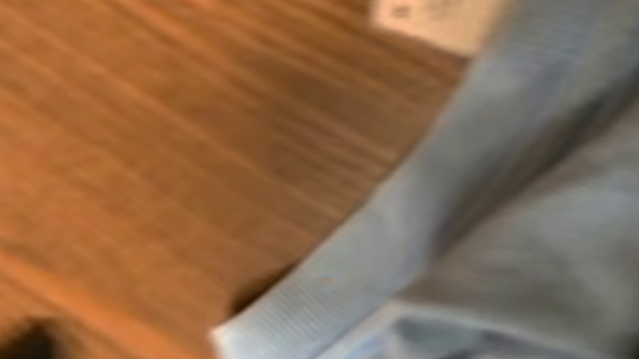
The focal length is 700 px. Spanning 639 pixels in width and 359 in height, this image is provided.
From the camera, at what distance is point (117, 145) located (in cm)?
17.7

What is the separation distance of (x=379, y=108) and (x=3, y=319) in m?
0.16

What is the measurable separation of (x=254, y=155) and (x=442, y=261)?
4.8cm

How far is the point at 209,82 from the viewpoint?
0.508ft

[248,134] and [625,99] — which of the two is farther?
[248,134]

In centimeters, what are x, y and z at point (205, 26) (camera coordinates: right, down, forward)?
(-2.4, -3.3, 14.9)

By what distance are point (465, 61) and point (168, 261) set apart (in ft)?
0.32

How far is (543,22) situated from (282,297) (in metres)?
0.09

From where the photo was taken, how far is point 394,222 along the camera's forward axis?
145mm

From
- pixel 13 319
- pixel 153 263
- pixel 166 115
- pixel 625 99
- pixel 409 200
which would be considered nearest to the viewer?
pixel 625 99

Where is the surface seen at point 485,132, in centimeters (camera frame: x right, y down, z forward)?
(3.1, -0.9, 12.7)

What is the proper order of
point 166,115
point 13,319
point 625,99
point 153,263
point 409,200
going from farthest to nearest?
point 13,319, point 153,263, point 166,115, point 409,200, point 625,99

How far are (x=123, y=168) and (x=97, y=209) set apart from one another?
0.060 ft

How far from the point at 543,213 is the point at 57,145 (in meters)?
0.13

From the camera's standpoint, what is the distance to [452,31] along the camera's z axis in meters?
0.12

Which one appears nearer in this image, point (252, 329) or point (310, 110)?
point (310, 110)

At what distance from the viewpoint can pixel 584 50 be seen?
4.40 inches

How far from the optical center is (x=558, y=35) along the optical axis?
0.11m

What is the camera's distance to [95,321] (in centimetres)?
20.9

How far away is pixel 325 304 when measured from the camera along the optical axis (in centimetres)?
16.3

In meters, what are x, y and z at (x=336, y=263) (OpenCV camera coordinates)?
(0.004, 0.018, 0.157)

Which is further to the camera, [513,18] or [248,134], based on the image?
[248,134]

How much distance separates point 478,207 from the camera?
0.13 metres
